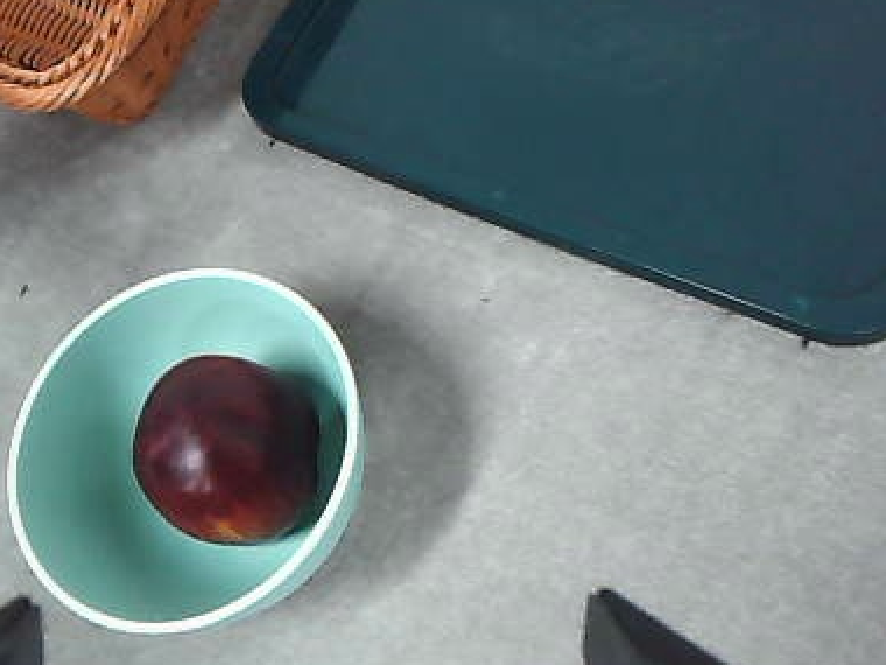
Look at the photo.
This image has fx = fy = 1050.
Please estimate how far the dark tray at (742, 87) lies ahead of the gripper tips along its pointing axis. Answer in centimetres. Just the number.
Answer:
27.2
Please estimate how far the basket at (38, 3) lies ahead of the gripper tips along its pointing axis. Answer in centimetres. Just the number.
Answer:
41.7
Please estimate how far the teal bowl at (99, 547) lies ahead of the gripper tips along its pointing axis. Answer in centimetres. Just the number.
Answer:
19.0
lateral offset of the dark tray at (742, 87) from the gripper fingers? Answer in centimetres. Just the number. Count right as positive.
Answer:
14.8
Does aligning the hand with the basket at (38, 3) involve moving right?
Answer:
Nope
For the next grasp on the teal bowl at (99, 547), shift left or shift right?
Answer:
left
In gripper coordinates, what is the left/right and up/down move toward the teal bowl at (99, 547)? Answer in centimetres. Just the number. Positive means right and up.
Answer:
(-6.9, -10.1)
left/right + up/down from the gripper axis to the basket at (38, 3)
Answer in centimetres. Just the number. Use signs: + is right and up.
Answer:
(-12.8, 5.6)
